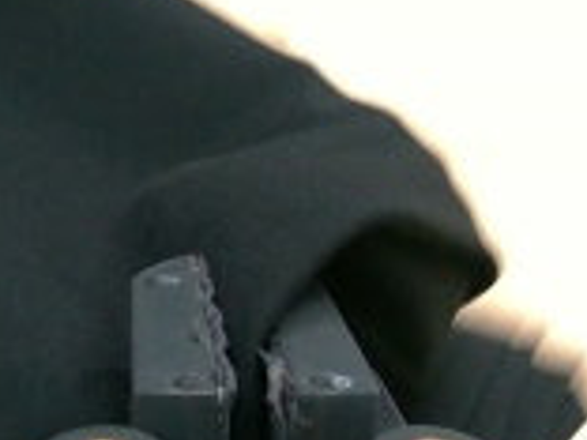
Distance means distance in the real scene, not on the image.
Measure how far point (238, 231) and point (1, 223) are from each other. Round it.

2 inches

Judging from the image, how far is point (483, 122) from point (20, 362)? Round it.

9 inches

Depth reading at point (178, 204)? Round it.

5 inches

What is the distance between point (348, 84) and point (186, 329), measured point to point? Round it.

9 inches

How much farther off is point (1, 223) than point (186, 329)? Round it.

2 inches

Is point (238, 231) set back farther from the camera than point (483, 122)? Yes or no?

No

